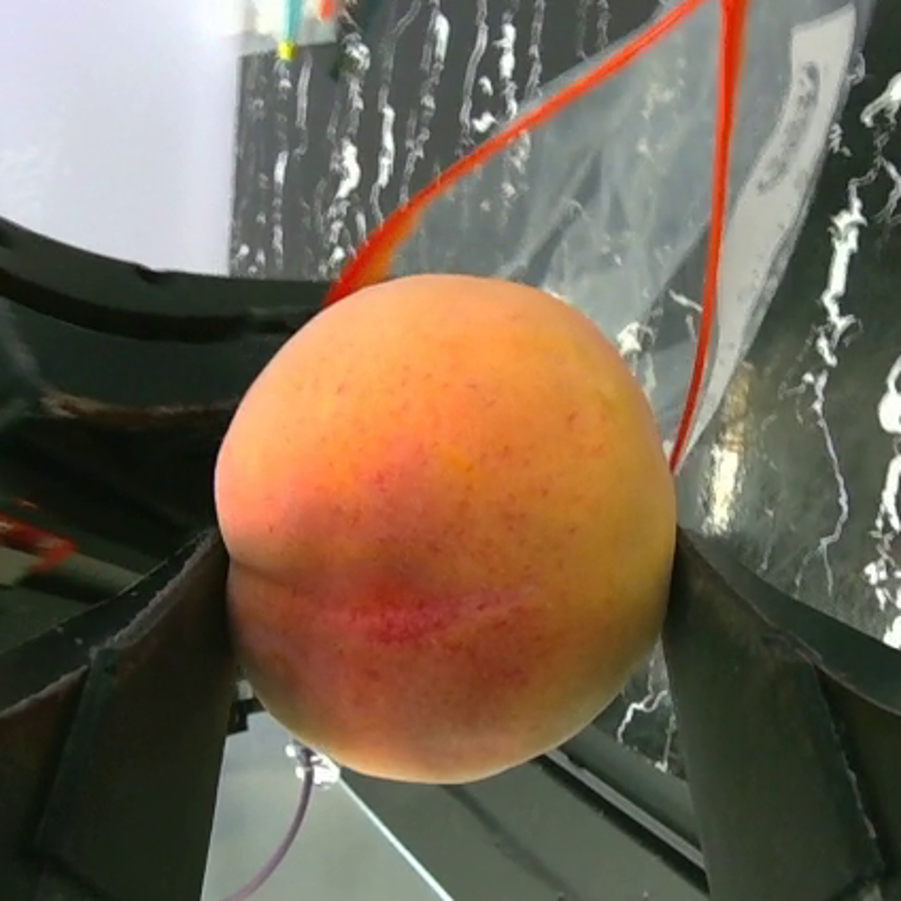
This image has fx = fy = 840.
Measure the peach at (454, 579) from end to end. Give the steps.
Physical size ≈ 7.3 cm
Endpoints: (418, 275), (478, 777)
Size in pixels = √((478 - 418)² + (777 - 275)²) = 506 px
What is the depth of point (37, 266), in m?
0.137
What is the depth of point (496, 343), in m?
0.113
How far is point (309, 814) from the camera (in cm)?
67.8
